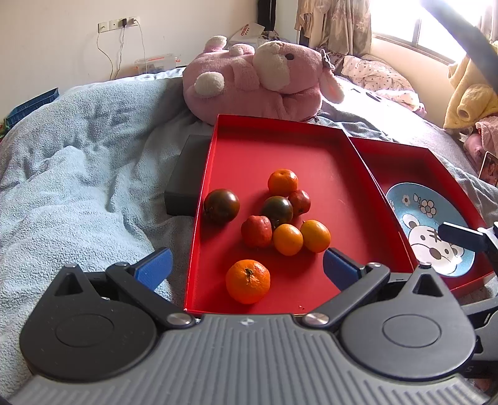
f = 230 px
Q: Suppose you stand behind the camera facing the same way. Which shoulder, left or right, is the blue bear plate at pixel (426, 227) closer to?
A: right
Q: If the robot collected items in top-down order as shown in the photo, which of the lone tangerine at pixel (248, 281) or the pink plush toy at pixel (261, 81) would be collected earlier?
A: the pink plush toy
